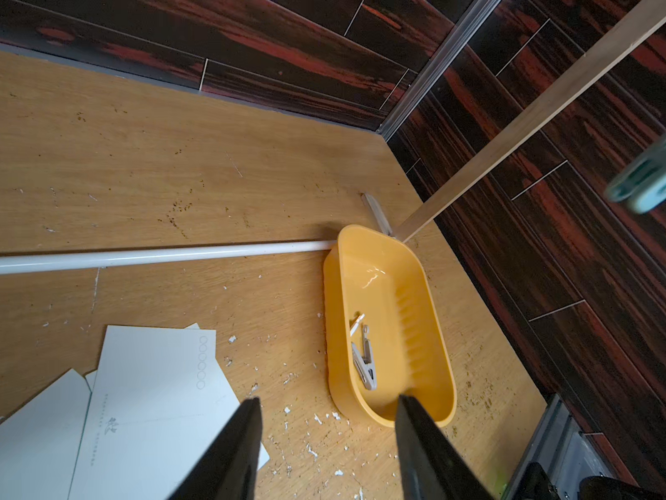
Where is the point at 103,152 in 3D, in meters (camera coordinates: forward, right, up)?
(0.320, -0.270, 0.107)

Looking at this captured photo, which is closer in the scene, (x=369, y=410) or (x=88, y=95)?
(x=369, y=410)

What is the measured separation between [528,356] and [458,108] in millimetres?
542

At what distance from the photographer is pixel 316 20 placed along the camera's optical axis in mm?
478

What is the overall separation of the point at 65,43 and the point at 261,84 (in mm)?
280

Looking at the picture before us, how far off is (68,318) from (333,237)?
1.095ft

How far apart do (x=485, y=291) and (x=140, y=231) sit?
68.6 centimetres

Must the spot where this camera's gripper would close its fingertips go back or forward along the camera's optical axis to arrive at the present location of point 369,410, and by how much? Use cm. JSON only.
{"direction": "forward", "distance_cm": 17.5}

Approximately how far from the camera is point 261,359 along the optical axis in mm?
302

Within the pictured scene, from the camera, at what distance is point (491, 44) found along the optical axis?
600 mm

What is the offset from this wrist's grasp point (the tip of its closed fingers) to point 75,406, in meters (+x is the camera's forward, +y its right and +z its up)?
(0.112, -0.195, -0.061)

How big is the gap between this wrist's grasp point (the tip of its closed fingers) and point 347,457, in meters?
0.26

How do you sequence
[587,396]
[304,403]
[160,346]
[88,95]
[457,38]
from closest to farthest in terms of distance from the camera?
1. [160,346]
2. [304,403]
3. [88,95]
4. [587,396]
5. [457,38]

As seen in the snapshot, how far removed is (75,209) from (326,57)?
483 mm

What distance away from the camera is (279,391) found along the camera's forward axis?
0.971 feet

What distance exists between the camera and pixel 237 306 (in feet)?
1.04

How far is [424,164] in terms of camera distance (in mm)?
742

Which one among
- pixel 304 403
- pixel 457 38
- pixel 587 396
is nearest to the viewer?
pixel 304 403

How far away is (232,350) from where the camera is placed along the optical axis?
290 millimetres

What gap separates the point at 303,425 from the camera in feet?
0.96

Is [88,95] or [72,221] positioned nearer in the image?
[72,221]

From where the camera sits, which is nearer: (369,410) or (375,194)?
(369,410)

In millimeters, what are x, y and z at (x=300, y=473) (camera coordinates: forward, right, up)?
(269, -32, -204)

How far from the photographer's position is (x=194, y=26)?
40.7cm

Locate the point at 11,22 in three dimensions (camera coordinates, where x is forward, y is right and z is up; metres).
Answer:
(0.323, -0.382, 0.252)

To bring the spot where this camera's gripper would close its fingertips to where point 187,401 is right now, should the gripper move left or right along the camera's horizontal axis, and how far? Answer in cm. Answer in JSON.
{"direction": "left", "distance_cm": 12.9}

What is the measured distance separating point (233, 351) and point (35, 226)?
212mm
